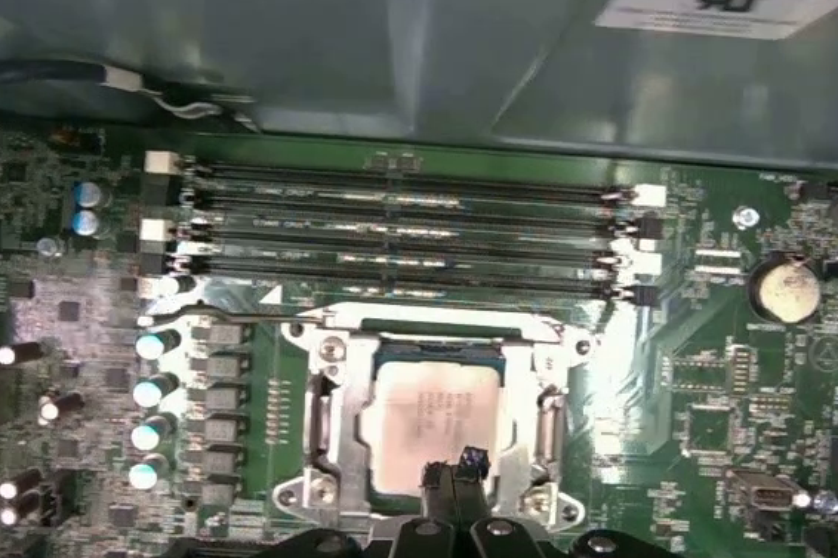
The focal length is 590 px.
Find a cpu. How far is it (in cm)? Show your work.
Pixel: (431, 407)
Edge pixels: (360, 428), (496, 428)
Span in the image = 496 - 360 = 136 px
Actual span: about 4.4 cm
Depth = focal length * actual span / span in the image = 590 * 4.4 / 136 = 19.1 cm
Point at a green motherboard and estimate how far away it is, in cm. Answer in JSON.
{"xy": [714, 401], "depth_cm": 19.8}
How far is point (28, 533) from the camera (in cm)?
19.3
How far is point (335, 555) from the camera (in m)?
0.096
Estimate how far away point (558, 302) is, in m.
0.195
